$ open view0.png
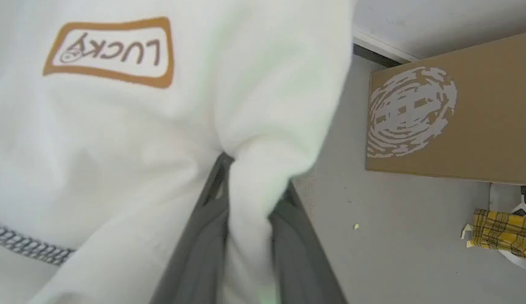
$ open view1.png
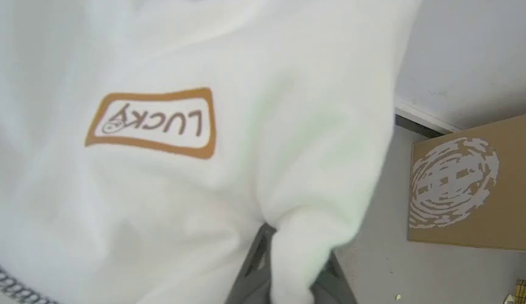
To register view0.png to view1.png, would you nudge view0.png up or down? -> Down.
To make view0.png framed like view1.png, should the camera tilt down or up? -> Up.
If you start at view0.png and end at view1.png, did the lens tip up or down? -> Up.
